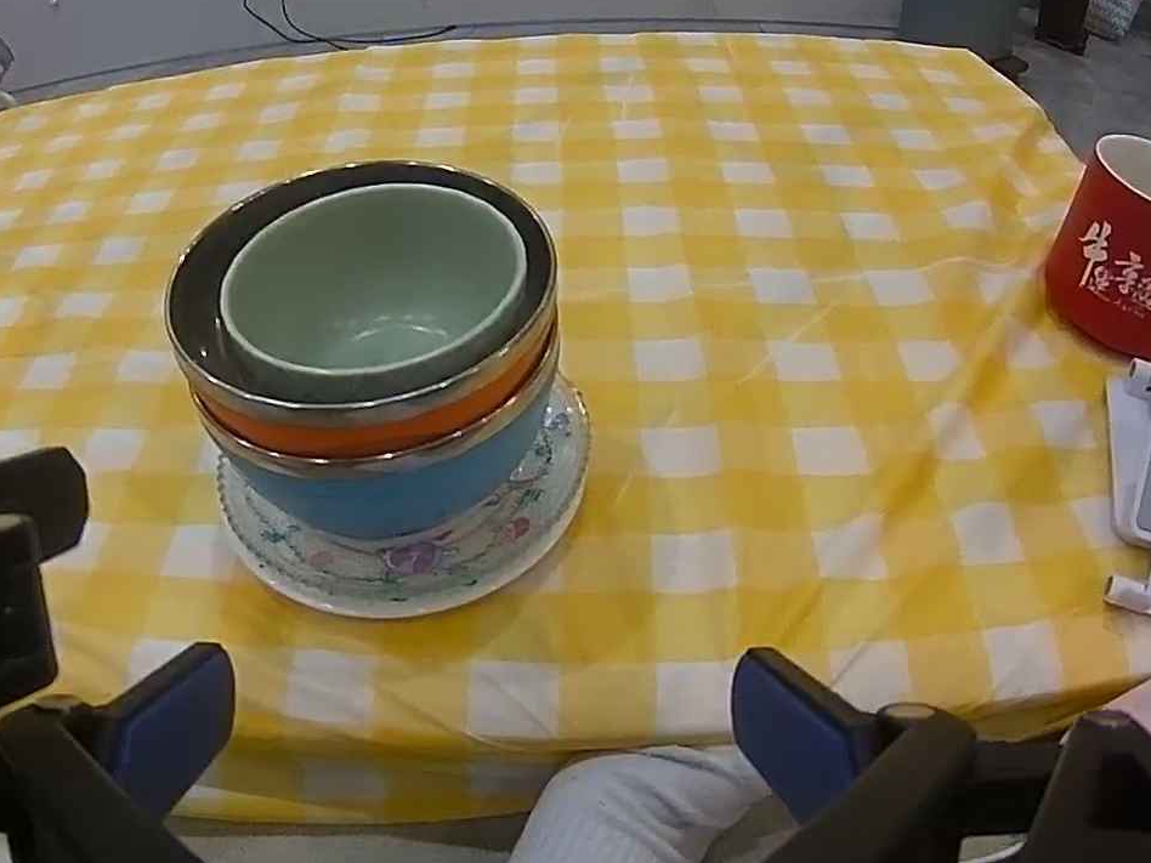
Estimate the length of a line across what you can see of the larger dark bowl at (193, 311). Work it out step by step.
Actual size ≈ 12.3 cm
Opposite edges: (168, 326), (555, 262)
Apparent size = √((555 - 168)² + (326 - 262)²) = 392 px
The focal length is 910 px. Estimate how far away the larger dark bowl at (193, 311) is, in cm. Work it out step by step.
Distance = focal length × actual size / apparent size = 910 × 12.3 / 392 = 28.6 cm
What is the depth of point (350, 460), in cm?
26.1
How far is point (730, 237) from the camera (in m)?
0.469
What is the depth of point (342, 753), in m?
0.298
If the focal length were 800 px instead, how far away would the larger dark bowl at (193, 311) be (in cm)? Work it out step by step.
Distance = focal length × actual size / apparent size = 800 × 12.3 / 392 = 25.1 cm
